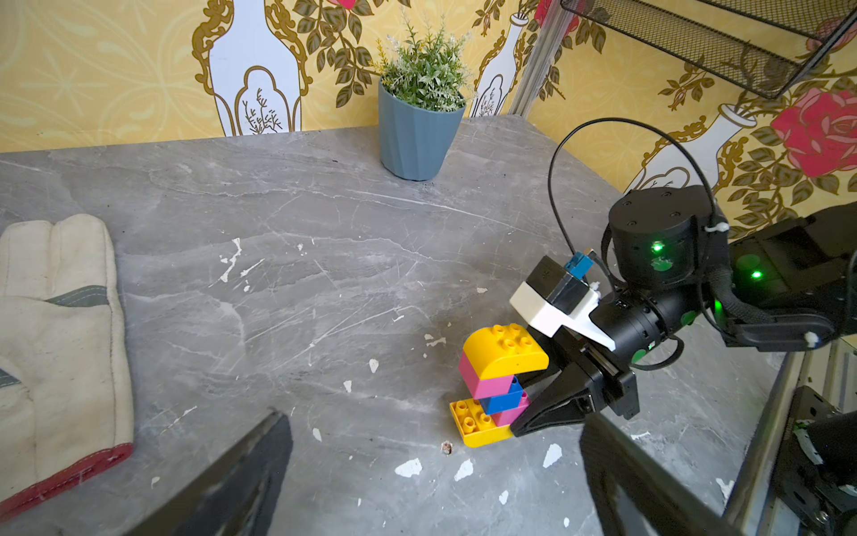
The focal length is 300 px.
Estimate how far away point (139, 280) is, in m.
0.295
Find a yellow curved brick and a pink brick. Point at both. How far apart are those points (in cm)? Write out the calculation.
Yellow curved brick: pixel (501, 349), depth ≈ 21.0 cm
Pink brick: pixel (483, 387), depth ≈ 21.4 cm
Offset in the image plane ≈ 3.0 cm
Depth offset = 21.4 - 21.0 = 0.4 cm
Straight-line distance = sqrt(offset in the image plane^2 + depth offset^2) = sqrt(3.0^2 + 0.4^2) = 3.0 cm
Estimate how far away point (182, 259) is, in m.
0.321
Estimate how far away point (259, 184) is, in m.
0.423
